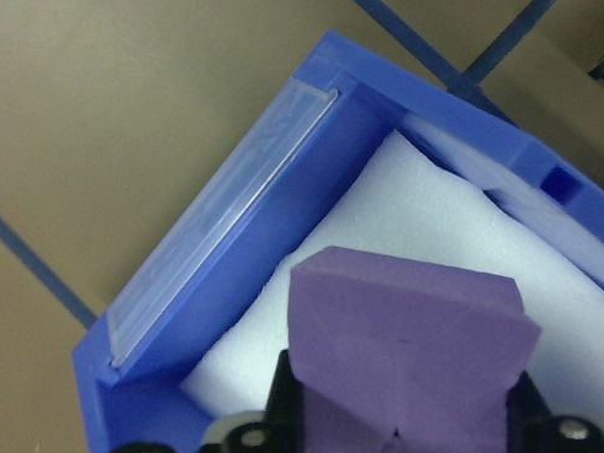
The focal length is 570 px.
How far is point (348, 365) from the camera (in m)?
0.127
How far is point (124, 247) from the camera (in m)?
0.317
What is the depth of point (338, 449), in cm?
12.7
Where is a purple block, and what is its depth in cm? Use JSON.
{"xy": [411, 350], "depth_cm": 12.4}
